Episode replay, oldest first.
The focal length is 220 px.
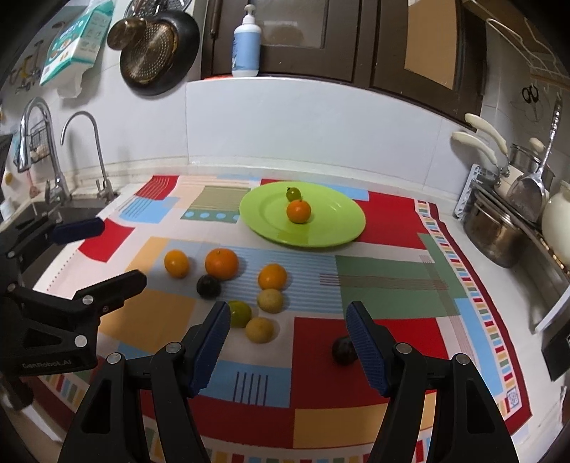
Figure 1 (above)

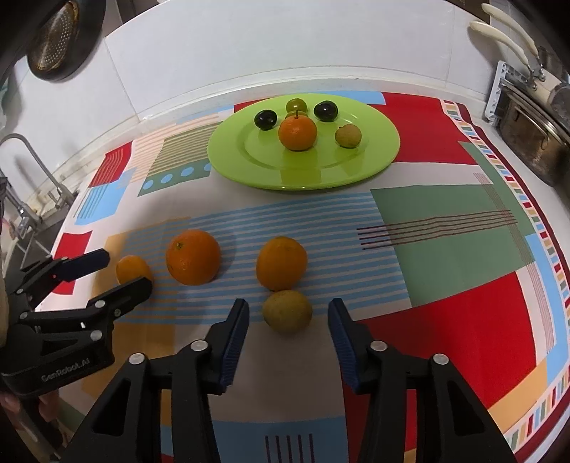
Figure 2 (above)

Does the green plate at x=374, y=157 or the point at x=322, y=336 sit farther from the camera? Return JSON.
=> {"value": "green plate at x=374, y=157"}
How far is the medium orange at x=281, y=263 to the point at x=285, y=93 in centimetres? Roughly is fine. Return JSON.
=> {"value_cm": 29}
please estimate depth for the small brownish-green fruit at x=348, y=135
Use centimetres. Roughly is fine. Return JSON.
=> {"value_cm": 20}
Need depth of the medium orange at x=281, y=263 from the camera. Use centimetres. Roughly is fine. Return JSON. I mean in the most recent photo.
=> {"value_cm": 13}
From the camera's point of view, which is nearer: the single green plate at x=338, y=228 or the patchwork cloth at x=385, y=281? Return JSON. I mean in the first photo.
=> {"value": "patchwork cloth"}
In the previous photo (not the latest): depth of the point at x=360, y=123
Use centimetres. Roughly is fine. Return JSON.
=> {"value_cm": 39}
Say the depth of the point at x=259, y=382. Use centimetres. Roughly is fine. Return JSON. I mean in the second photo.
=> {"value_cm": 11}
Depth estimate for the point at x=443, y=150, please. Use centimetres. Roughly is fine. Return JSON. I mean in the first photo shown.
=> {"value_cm": 39}
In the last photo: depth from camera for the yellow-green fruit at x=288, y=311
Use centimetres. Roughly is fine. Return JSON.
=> {"value_cm": 11}
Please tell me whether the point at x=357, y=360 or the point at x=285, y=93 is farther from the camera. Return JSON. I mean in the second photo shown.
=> {"value": "point at x=285, y=93"}
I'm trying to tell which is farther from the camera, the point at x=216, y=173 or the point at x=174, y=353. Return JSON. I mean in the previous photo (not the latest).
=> {"value": "point at x=216, y=173"}
